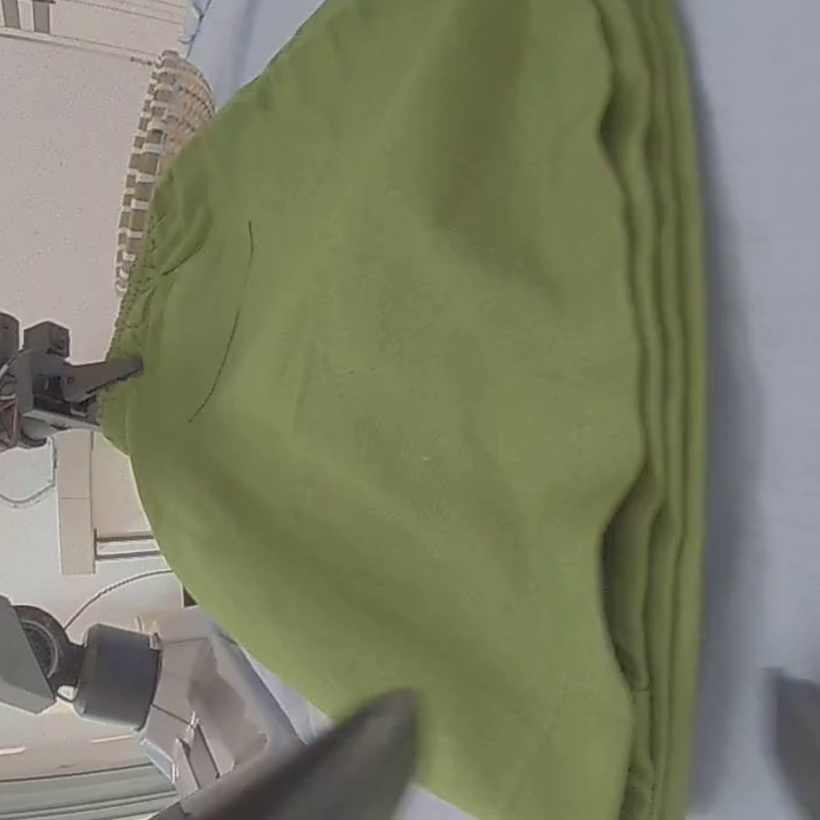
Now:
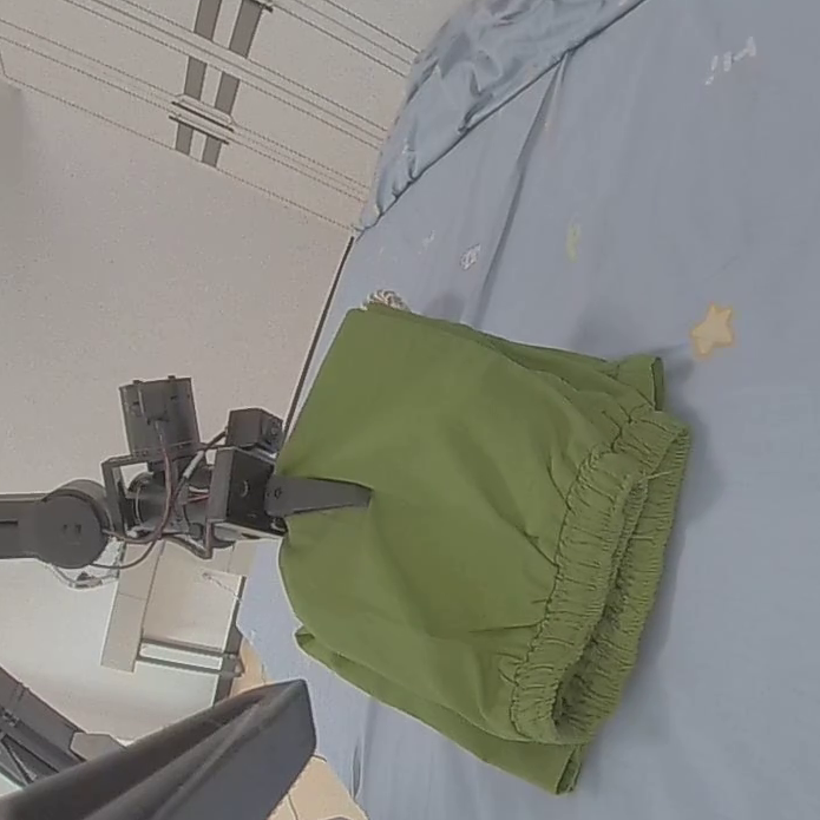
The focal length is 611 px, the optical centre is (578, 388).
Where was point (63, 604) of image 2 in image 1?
[15, 523]
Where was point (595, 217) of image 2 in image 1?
out of view
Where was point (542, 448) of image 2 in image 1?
moved
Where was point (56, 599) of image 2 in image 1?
[4, 524]
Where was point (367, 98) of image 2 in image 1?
out of view
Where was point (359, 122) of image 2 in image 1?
out of view
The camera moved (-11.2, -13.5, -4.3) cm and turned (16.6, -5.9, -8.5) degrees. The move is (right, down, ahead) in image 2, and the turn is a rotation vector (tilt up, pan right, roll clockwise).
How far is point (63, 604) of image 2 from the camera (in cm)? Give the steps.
In image 1: (15, 523)
Lens distortion: too large to triangulate
Depth by eye ≈ 258.9 cm
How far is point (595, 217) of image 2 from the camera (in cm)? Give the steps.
In image 1: out of view, so can't triangulate
Depth by eye ≈ 52.0 cm
